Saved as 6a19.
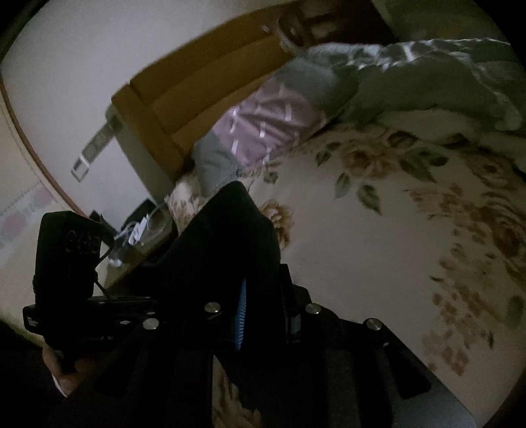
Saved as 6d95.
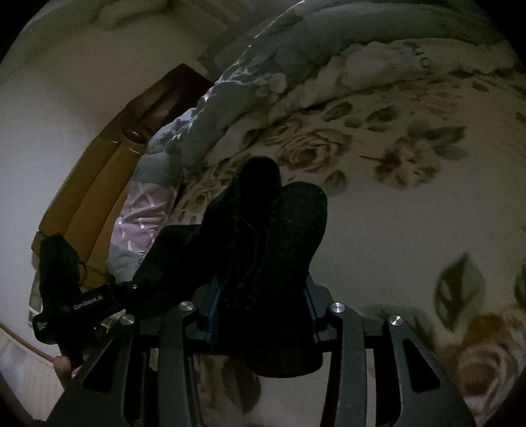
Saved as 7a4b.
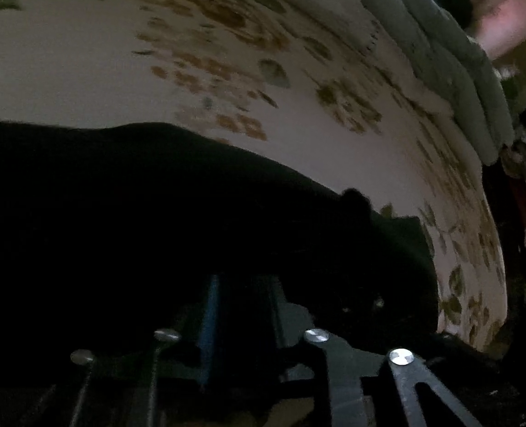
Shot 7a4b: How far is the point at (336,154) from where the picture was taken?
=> 11.7 inches
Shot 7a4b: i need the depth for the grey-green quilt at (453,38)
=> 21.2 inches
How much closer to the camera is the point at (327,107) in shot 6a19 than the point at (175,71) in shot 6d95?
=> 29.3 inches
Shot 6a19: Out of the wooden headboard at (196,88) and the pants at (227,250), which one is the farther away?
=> the wooden headboard
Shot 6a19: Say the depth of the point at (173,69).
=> 25.0 inches
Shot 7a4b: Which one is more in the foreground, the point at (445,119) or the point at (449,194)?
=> the point at (449,194)
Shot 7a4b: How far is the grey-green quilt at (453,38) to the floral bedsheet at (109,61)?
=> 32.9 inches
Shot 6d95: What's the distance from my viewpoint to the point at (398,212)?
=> 7.4 inches
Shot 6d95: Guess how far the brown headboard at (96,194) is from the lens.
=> 31.2 inches
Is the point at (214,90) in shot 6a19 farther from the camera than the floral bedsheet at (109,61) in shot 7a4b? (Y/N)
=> Y
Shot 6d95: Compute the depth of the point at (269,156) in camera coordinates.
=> 17.9 inches
